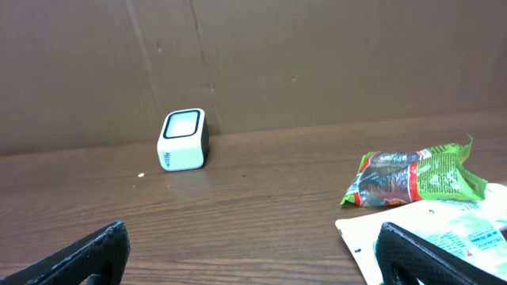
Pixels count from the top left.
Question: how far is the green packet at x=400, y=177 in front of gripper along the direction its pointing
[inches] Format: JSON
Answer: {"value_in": 7.9}

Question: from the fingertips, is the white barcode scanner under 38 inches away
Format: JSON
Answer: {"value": true}

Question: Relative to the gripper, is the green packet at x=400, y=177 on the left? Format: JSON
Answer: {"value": false}

